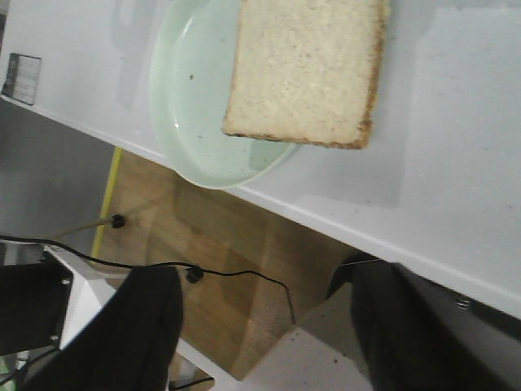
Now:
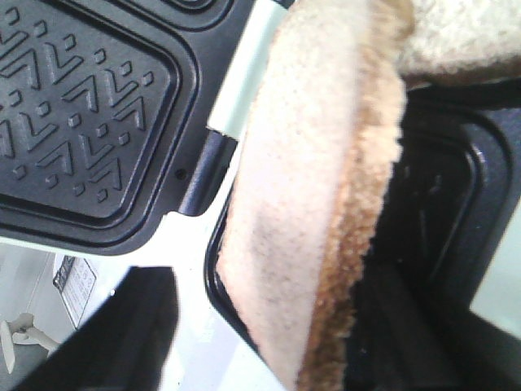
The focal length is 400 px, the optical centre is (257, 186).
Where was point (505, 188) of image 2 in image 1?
out of view
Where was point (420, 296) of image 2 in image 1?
on the gripper
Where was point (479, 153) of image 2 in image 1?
out of view
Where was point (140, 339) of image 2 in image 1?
on the gripper
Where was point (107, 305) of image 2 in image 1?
on the gripper
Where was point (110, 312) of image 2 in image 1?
on the gripper
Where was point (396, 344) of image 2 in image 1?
on the gripper
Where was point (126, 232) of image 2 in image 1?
out of view
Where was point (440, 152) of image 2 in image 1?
out of view
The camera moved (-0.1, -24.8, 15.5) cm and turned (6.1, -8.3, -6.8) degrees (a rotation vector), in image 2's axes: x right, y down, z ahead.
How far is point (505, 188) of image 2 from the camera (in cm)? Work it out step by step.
In image 1: out of view, so can't triangulate
Depth by eye ≈ 12.6 cm
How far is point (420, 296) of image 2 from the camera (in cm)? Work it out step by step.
In image 1: it moves with the camera, so can't triangulate
Depth by eye ≈ 9.4 cm
